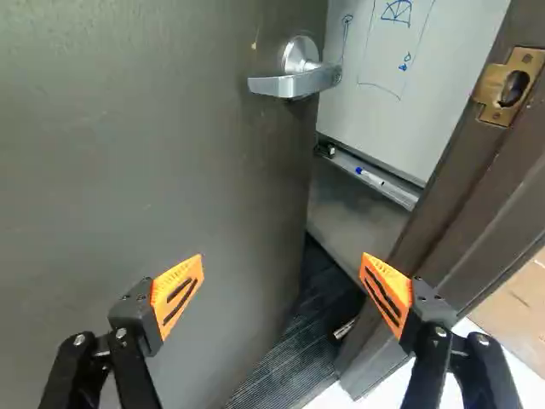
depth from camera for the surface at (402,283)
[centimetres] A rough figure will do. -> Around 14 cm.
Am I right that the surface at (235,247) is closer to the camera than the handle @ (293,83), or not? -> No
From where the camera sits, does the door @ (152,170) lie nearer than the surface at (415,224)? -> Yes
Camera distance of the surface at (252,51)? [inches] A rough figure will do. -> I'd estimate 10 in.
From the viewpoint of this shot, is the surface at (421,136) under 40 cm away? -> No
